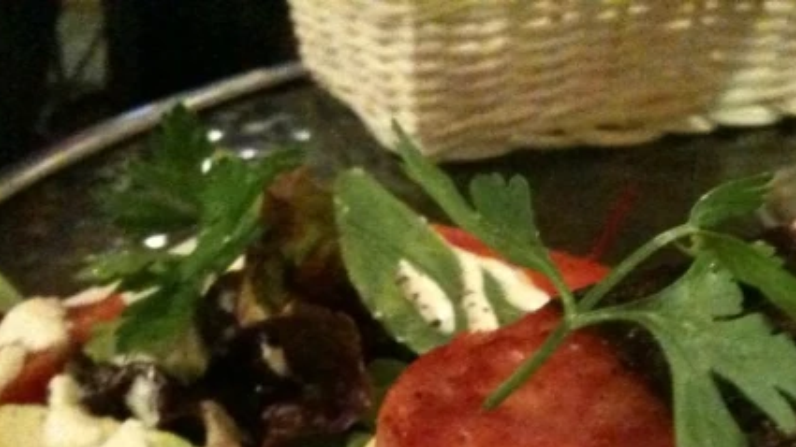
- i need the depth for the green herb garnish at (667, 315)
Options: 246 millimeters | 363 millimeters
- 246 millimeters
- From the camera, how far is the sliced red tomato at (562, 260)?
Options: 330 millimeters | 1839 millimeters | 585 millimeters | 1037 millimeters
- 330 millimeters
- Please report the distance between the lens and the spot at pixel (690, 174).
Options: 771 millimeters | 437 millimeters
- 437 millimeters
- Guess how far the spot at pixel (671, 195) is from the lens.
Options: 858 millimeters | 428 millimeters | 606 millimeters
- 428 millimeters
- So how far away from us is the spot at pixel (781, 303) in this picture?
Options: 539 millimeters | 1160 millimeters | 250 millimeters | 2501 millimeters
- 250 millimeters
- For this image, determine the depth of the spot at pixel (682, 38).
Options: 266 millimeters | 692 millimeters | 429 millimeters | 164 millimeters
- 429 millimeters
